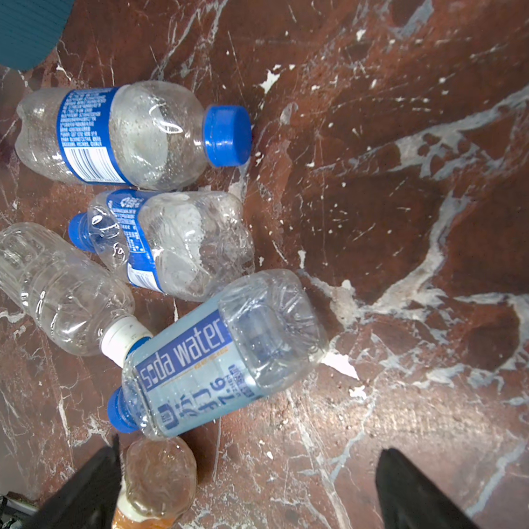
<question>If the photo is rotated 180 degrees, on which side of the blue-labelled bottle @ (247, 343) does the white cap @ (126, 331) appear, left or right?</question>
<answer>Right</answer>
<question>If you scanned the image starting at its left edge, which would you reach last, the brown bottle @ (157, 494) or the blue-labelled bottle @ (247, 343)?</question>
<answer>The blue-labelled bottle</answer>
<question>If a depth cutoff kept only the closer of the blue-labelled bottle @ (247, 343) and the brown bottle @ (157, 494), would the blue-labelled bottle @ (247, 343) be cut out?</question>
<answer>No</answer>
